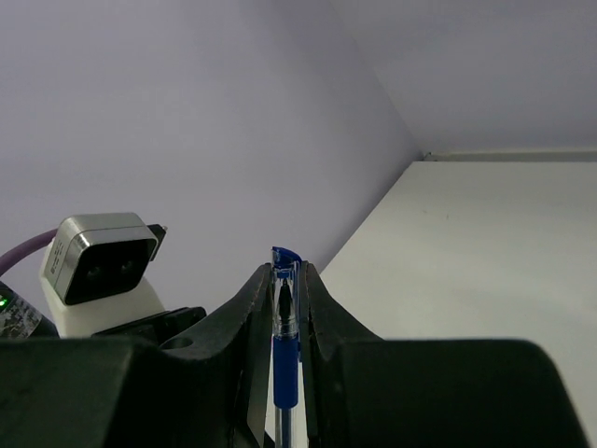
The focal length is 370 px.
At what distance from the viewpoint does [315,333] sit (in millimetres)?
80

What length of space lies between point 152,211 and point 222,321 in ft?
1.807

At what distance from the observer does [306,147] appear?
700 millimetres

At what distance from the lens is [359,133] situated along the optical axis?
749 millimetres

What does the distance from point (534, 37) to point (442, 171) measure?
273mm

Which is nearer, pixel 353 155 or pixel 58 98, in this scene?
pixel 58 98

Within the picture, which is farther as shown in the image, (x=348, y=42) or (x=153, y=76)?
(x=348, y=42)

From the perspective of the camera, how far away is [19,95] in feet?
1.594

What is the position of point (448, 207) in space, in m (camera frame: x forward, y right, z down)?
(0.631, 0.254, -0.033)

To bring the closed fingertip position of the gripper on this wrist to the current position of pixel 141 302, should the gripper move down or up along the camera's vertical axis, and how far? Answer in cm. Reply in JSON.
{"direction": "down", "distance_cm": 2.6}

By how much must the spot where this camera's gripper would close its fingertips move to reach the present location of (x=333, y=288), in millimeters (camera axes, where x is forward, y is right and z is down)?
(517, 65, 92)

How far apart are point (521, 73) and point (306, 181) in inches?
15.16

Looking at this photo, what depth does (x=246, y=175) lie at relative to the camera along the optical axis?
656 millimetres

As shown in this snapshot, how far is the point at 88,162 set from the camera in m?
0.539

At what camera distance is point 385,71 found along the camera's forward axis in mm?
719

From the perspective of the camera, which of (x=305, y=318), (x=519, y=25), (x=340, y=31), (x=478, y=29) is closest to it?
(x=305, y=318)

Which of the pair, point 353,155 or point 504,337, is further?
point 353,155

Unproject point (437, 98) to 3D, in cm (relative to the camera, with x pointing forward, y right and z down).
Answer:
(68.1, 25.6, -23.8)

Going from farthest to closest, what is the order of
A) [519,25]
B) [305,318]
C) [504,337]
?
[519,25] → [504,337] → [305,318]

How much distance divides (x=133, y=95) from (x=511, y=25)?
54.5cm

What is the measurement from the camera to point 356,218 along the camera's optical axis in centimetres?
78.0

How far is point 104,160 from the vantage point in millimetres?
549

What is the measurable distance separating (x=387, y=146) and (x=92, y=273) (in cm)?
69.3

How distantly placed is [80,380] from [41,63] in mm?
613

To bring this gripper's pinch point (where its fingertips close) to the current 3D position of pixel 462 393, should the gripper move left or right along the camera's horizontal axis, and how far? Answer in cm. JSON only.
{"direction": "right", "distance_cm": 1.9}

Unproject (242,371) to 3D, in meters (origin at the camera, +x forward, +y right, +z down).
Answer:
(0.071, -0.011, 0.028)

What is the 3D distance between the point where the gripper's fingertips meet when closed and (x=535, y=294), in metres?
0.405
